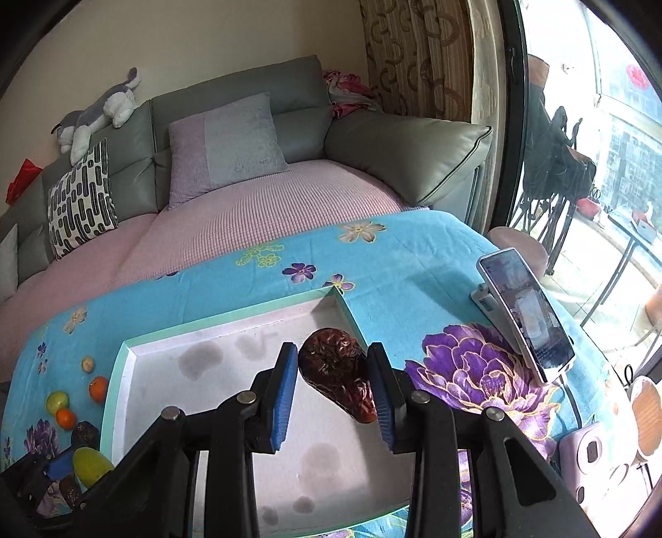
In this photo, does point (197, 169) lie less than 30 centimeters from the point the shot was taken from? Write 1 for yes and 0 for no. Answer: 0
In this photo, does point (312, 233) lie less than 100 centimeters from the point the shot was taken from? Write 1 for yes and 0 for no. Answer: 1
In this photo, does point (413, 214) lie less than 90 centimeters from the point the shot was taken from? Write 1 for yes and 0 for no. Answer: 1
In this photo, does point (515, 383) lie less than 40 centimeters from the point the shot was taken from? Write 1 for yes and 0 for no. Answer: 1
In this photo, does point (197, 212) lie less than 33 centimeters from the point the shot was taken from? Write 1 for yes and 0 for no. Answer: 0
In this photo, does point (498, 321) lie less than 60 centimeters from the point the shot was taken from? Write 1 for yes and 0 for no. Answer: 1
